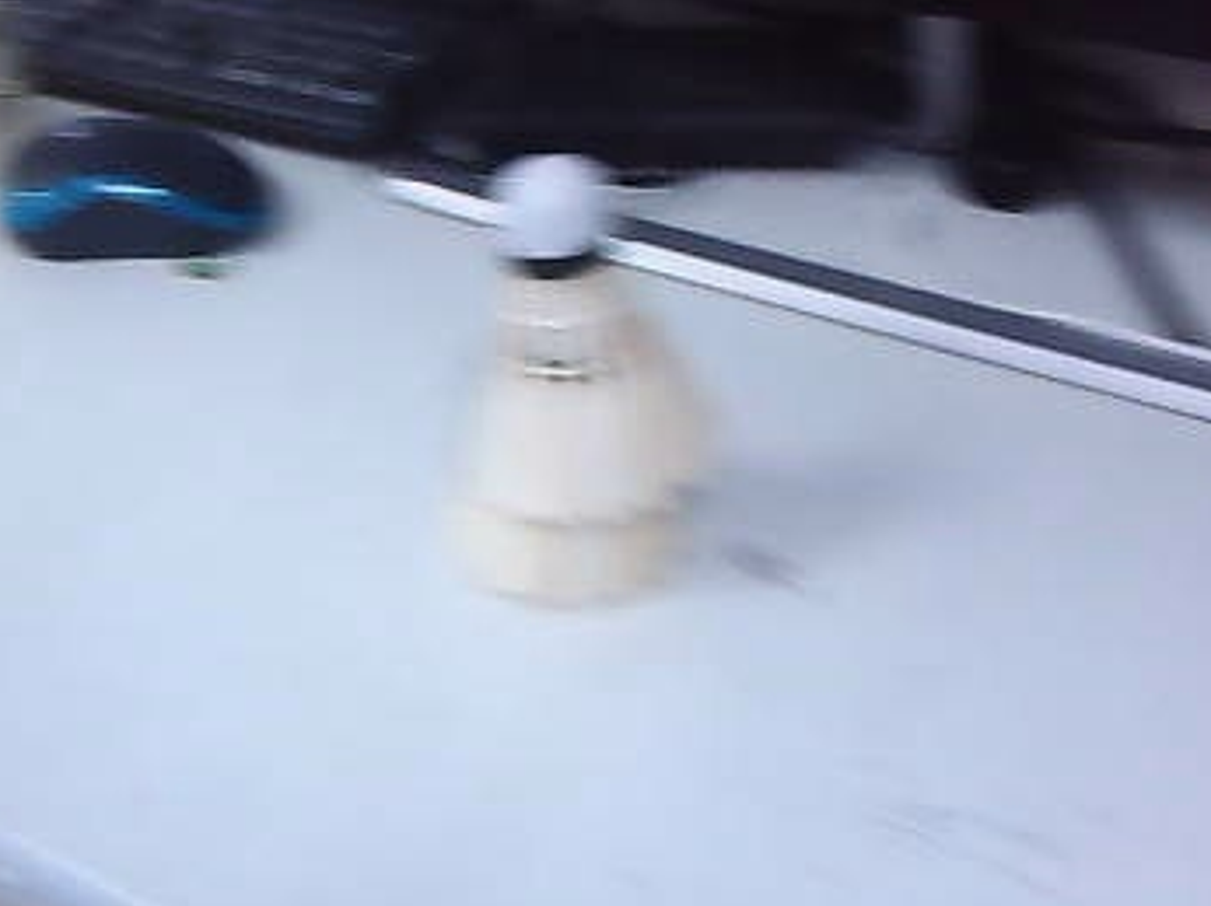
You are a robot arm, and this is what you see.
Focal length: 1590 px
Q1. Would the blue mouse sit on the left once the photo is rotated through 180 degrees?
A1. No.

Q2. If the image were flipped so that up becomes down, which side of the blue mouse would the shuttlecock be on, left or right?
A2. Right.

